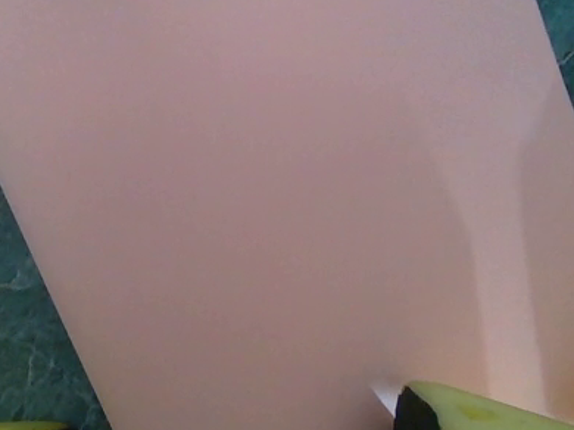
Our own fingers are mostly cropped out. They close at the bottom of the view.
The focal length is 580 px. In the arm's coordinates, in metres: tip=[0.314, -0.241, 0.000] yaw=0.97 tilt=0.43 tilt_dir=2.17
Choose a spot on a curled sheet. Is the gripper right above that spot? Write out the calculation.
Curled sheet: at (258, 80)
Spot straight below the gripper: (221, 414)
Error right in the picture ≈ 0.006 m
Error up in the picture ≈ 0.053 m
Picture right, in the arm's axes = (cos(yaw), sin(yaw)) = (cos(0.97), sin(0.97)) = (0.565, 0.825)
Picture up, in the arm's axes = (-sin(yaw), cos(yaw)) = (-0.825, 0.565)
Move = error right · picture right + error up · picture up = 0.006 · (0.565, 0.825) + 0.053 · (-0.825, 0.565) = (-0.040, 0.035) m
Goal = tip + move = (0.314, -0.241) + (-0.040, 0.035) = (0.274, -0.206) m
Length of the move = √((-0.040)² + 0.035²) = 0.053 m
Lined up (within 0.02 m)? 0.053 ≥ 0.02, so no
